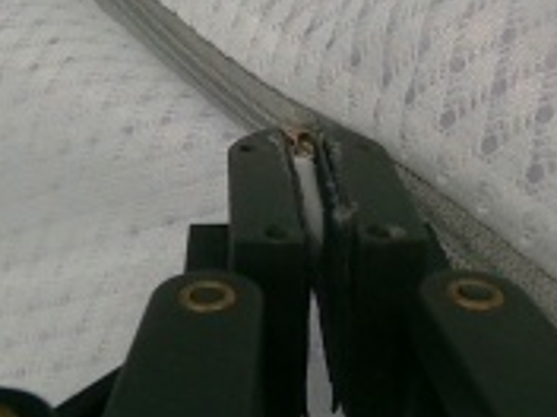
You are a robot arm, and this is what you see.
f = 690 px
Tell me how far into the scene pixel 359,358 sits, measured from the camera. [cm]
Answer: 7.7 cm
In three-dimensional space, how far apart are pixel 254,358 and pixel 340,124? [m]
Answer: 0.063 m
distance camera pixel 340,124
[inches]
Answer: 4.6 in
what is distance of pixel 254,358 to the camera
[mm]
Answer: 62 mm
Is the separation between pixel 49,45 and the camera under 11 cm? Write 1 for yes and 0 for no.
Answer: 0
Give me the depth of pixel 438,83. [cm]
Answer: 12.1 cm
